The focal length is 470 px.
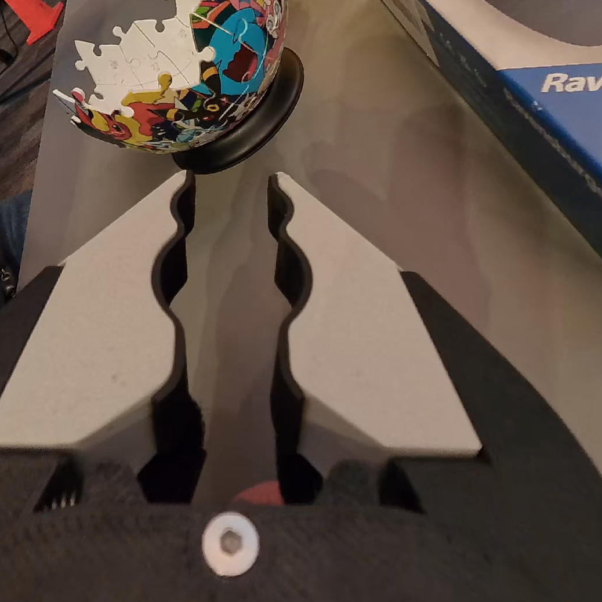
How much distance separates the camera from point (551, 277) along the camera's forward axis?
148 millimetres

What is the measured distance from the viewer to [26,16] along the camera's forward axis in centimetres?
269.6

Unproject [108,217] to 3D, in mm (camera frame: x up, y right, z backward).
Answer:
(52, -121, -273)

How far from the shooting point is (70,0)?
0.55 m

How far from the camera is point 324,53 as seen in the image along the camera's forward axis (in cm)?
23.4

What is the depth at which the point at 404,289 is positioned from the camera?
9.5 centimetres

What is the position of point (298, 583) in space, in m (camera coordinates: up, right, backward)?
(-0.028, -0.001, -0.053)

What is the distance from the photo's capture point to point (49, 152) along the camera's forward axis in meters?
0.36

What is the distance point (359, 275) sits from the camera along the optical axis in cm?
9.7

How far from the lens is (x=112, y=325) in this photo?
7.9 centimetres

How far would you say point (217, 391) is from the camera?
0.19m
